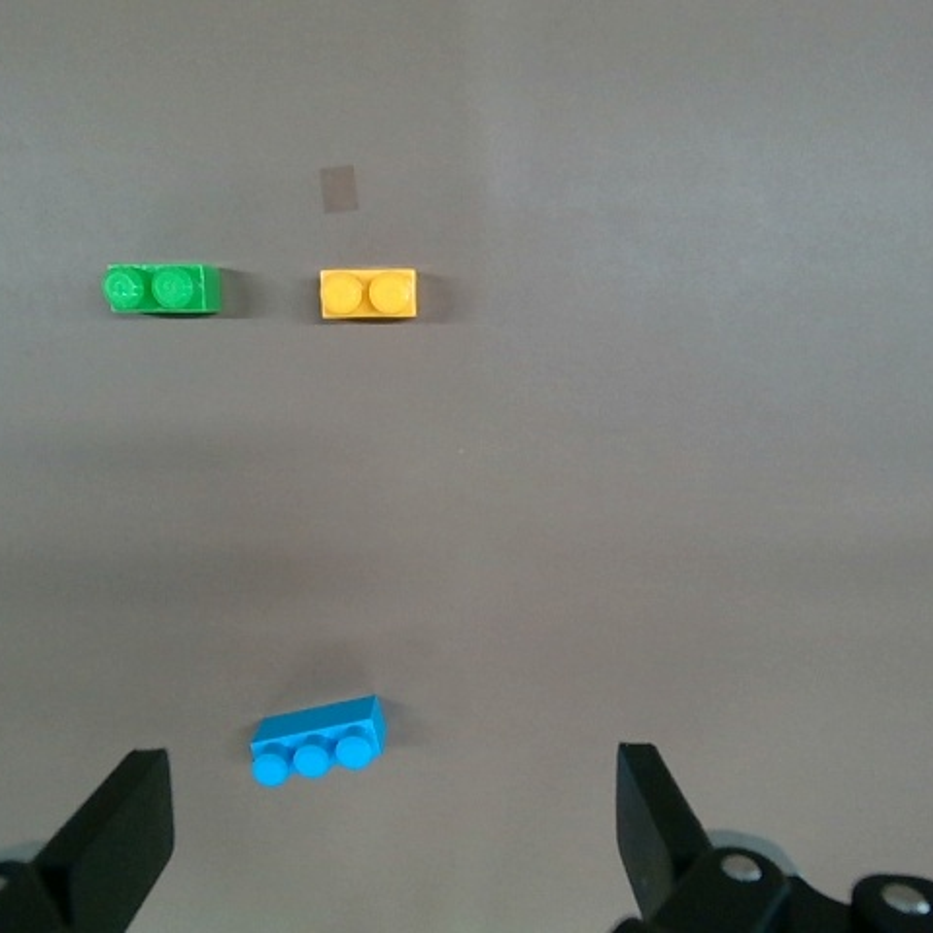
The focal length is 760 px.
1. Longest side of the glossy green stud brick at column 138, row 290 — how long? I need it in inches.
Based on the photo, the length of the glossy green stud brick at column 138, row 290 is estimated at 3 inches.
